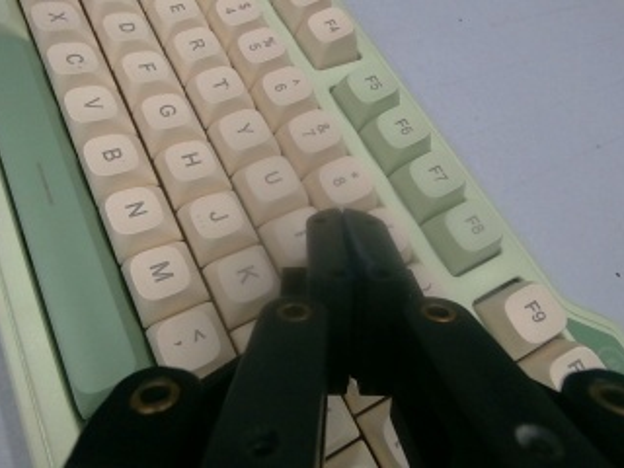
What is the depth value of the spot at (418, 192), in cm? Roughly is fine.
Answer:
That's 13 centimeters.
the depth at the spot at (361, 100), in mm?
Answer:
About 137 millimeters.
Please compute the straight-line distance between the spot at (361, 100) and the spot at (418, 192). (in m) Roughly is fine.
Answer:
Approximately 0.04 meters.
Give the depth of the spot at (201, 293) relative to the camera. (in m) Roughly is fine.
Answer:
I'd estimate 0.11 meters.
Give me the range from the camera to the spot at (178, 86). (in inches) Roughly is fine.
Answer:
Maybe 5 inches.
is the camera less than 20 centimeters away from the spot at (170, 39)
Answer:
yes
